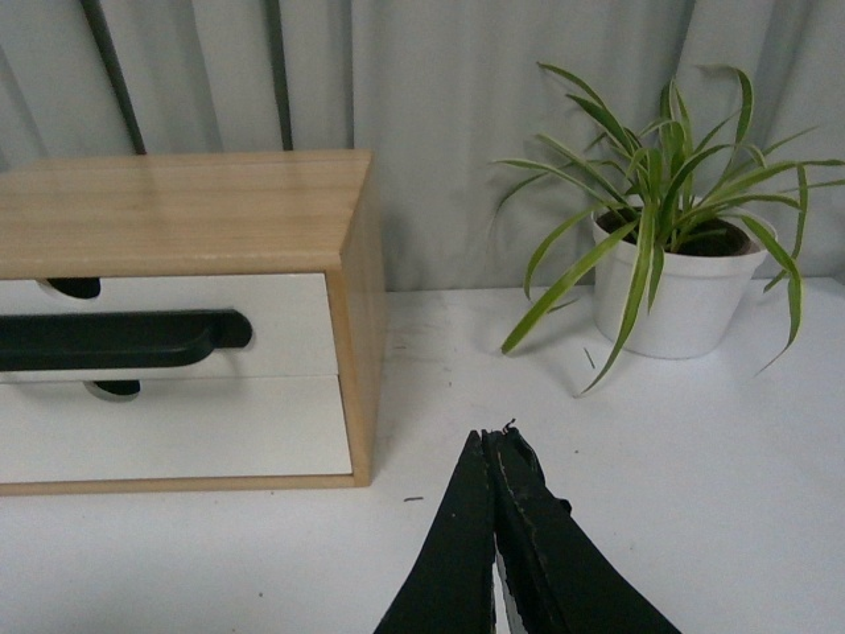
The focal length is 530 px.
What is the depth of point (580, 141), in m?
0.574
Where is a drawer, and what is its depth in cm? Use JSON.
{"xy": [203, 428], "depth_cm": 38.2}
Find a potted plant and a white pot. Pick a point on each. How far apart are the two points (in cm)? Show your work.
Potted plant: pixel (667, 231), depth ~ 51.1 cm
White pot: pixel (700, 291), depth ~ 49.1 cm
Difference across the image ~ 6.3 cm
Depth difference = 51.1 - 49.1 = 2.0 cm
Straight-line distance = sqrt(difference across the image**2 + depth difference**2) = sqrt(6.3**2 + 2.0**2) = 6.6 cm
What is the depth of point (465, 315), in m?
0.634
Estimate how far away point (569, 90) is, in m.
0.544
